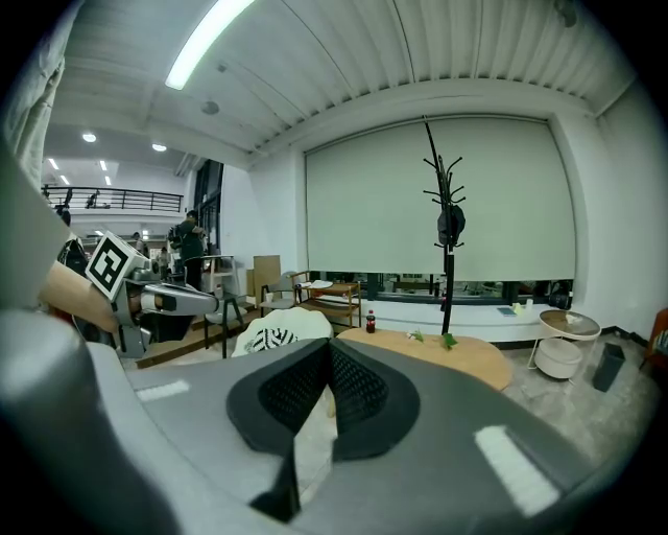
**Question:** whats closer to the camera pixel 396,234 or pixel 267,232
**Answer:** pixel 396,234

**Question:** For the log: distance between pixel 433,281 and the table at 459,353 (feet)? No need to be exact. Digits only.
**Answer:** 5

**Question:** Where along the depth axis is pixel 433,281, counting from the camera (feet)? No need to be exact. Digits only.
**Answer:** 7

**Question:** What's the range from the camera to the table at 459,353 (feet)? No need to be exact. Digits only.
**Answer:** 2

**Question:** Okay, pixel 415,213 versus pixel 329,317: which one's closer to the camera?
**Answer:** pixel 415,213

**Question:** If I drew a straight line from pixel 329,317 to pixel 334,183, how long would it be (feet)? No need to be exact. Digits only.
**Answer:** 5

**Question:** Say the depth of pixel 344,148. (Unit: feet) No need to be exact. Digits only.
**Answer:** 6

